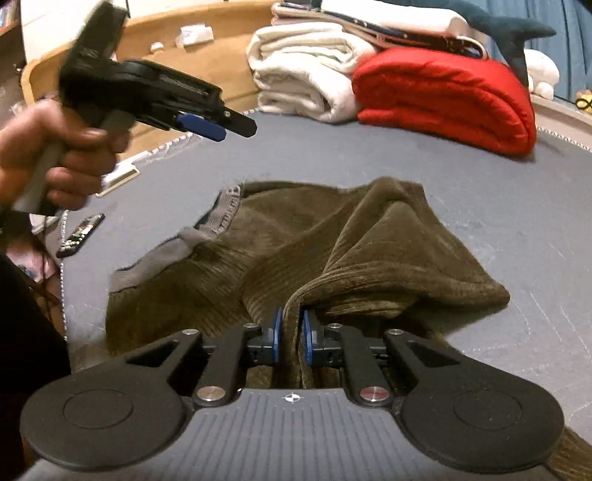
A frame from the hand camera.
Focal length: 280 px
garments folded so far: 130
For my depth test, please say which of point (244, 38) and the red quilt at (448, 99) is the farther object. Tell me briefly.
Point (244, 38) is the farther one.
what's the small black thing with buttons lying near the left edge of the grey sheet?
a remote control
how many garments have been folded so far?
130 garments have been folded so far.
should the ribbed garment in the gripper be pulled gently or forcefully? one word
gently
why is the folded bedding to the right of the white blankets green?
it's not green, the folded bedding there is red.
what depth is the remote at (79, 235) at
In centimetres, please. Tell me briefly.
The camera is 56.7 cm from the remote at (79, 235).
